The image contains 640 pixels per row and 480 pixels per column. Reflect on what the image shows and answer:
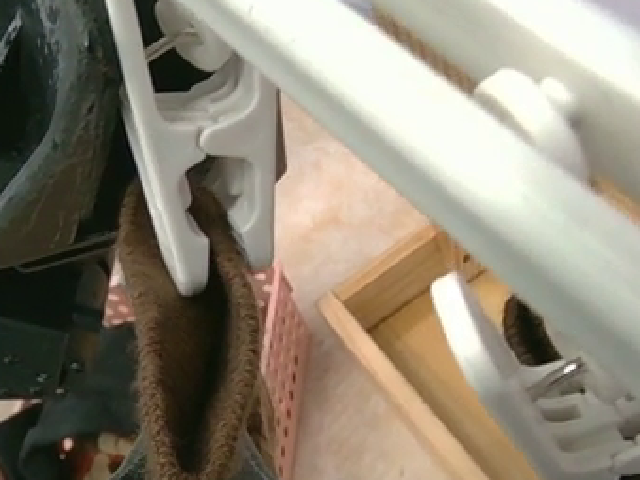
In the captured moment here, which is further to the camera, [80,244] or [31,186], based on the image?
[80,244]

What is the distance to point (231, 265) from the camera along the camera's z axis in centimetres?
11.8

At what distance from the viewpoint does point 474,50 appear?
0.231ft

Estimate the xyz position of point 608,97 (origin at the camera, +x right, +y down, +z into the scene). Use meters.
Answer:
(0.021, -0.010, 0.063)

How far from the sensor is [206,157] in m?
0.111

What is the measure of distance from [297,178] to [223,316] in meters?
0.652

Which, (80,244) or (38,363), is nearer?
(80,244)

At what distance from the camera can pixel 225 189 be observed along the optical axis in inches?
4.57

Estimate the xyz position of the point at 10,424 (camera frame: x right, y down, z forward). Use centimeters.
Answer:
(-22.8, 13.5, 57.0)

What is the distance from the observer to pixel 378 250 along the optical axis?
2.235 feet

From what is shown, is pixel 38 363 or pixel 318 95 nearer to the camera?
pixel 318 95

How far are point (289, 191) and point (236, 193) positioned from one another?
2.132 feet

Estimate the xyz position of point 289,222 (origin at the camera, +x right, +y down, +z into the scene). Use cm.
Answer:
(-2.9, -1.5, 74.1)

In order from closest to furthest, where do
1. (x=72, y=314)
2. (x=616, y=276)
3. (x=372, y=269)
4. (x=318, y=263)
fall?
(x=616, y=276) < (x=72, y=314) < (x=372, y=269) < (x=318, y=263)

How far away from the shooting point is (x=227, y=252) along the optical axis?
0.386ft

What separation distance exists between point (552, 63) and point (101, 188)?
9.7 centimetres

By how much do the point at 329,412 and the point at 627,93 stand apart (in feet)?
1.816

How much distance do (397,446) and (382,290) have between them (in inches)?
4.50

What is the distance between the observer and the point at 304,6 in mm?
69

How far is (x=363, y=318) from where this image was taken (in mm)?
610

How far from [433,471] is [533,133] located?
1.665 feet

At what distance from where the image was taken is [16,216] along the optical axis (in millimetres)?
139

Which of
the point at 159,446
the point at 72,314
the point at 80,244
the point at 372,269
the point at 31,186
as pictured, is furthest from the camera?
the point at 372,269
